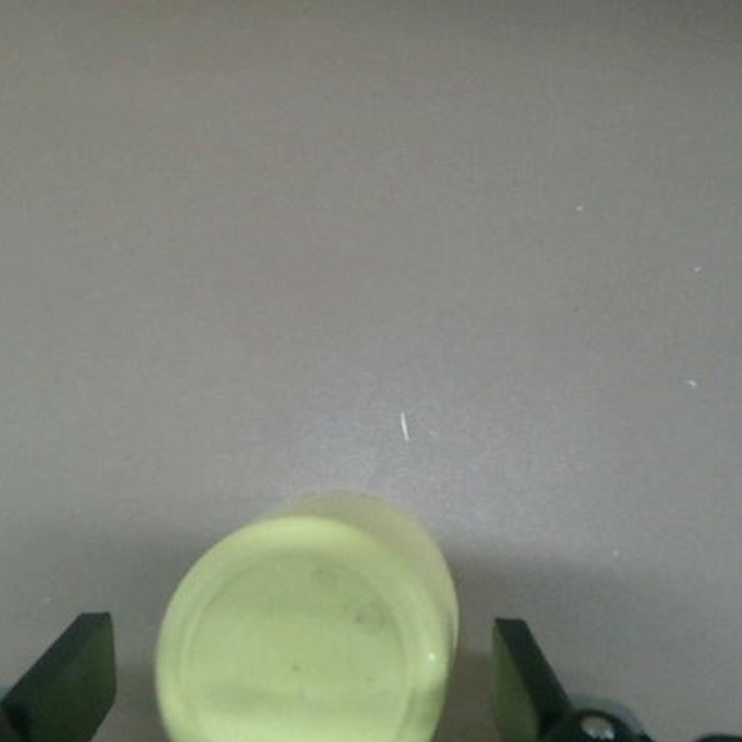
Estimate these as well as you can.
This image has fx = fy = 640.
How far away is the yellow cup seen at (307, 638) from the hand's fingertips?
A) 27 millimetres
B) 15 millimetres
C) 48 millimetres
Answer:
C
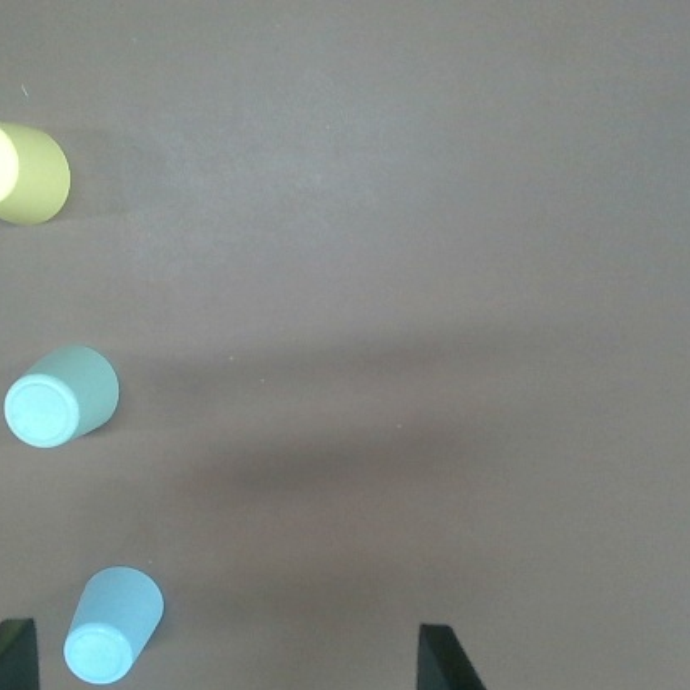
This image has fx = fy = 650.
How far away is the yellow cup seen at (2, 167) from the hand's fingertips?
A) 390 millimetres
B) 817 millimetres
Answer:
A
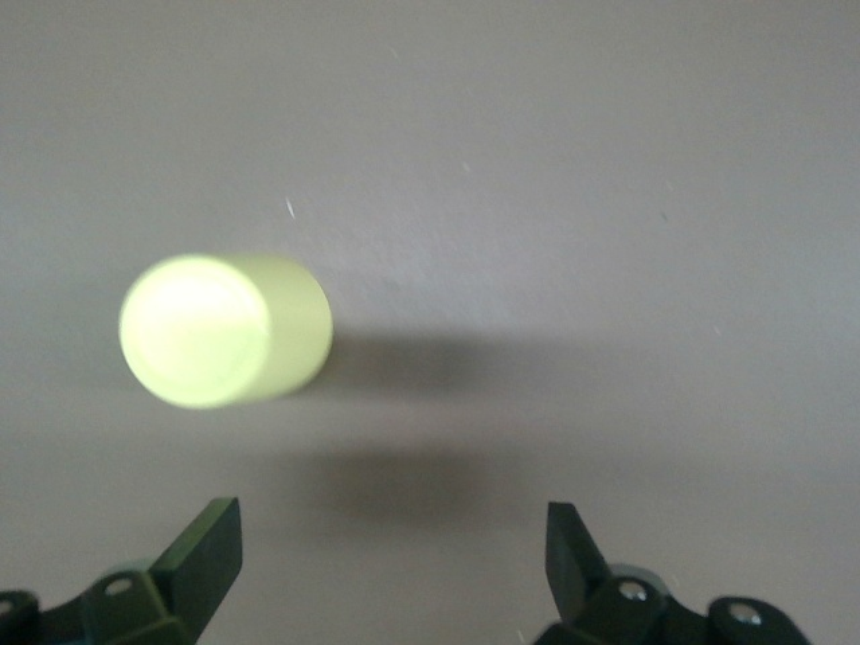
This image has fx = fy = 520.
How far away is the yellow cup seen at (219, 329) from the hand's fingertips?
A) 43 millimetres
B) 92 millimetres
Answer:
B
